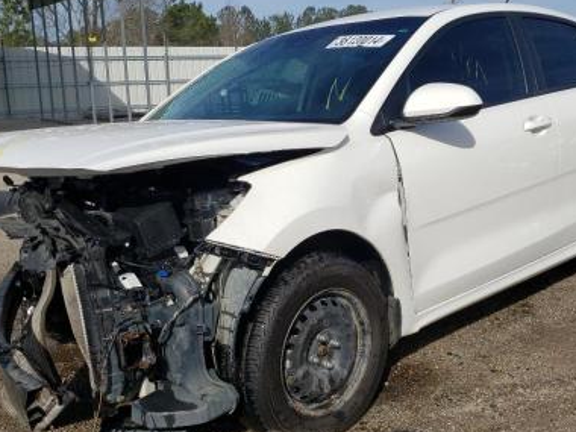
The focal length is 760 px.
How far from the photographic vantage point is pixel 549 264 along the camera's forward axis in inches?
167

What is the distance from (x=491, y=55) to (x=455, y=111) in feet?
3.24

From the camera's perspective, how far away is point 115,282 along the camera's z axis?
282cm

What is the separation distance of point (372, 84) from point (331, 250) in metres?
0.81

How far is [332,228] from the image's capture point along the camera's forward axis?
9.80 ft

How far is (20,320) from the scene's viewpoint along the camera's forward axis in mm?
3387

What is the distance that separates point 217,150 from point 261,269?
468 mm

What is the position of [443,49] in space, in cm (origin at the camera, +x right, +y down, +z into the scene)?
(76, -81, 370)

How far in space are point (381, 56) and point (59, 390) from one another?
79.1 inches

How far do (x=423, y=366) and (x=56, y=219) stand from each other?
1.99 m

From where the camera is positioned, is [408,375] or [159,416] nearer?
[159,416]

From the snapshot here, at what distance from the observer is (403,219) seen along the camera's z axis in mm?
3287

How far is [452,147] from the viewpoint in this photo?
3.50m

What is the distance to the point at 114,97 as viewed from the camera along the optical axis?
26542mm

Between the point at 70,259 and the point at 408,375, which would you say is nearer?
the point at 70,259

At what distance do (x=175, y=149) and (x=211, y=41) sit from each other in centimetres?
4430

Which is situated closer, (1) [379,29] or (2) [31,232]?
(2) [31,232]

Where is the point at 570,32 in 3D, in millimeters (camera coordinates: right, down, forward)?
(1721, -1116, 4606)

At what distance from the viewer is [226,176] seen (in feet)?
9.79

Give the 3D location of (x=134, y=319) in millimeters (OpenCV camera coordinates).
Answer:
(-560, 376, 2779)

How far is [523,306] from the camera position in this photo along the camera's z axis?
184 inches
